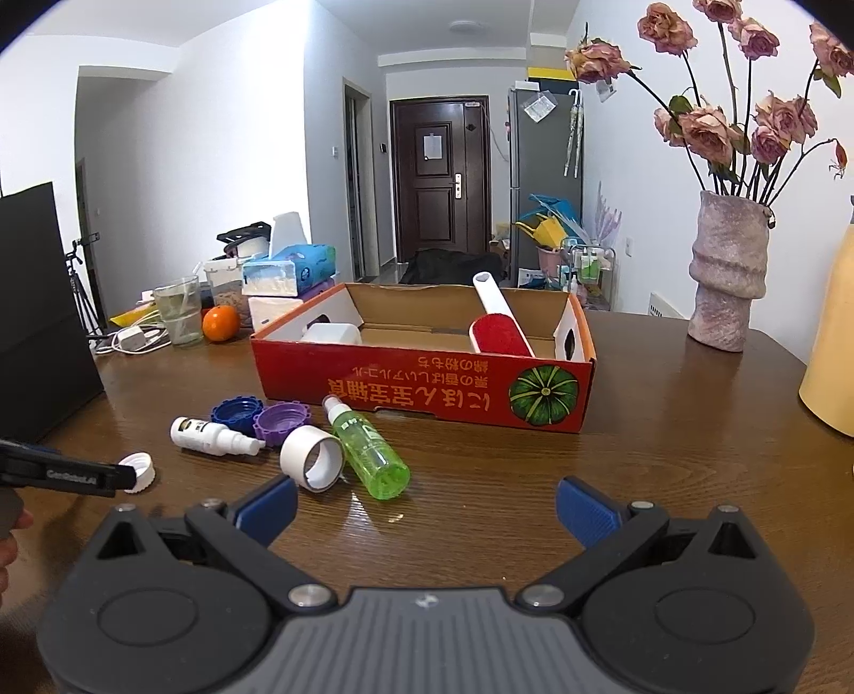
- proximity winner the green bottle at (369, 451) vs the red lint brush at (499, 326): the green bottle
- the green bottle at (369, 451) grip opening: 3cm
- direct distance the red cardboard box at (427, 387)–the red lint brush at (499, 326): 12cm
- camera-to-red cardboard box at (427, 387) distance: 35cm
